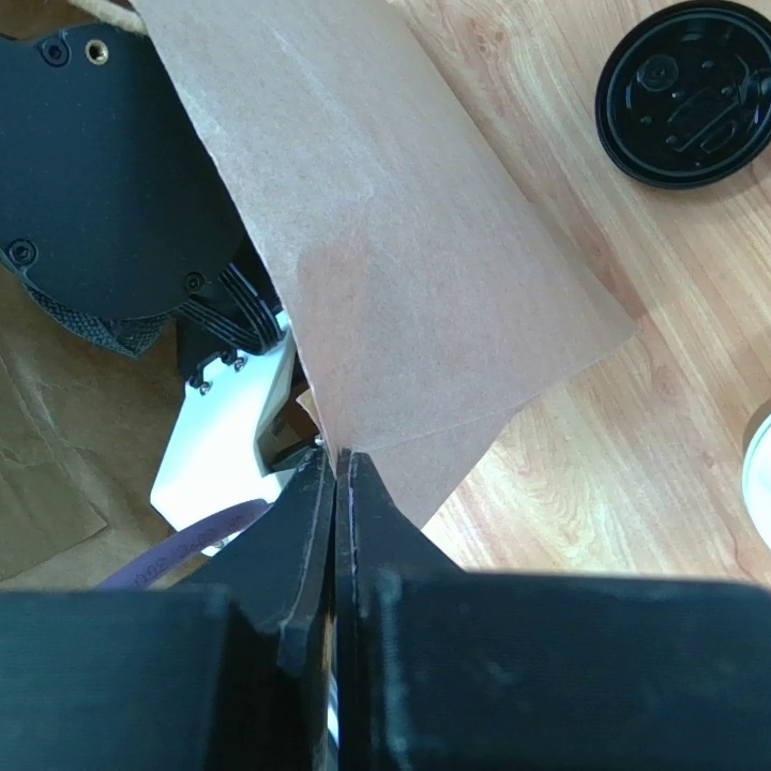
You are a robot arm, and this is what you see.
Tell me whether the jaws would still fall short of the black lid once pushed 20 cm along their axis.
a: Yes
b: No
a
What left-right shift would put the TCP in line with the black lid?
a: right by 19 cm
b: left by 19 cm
a
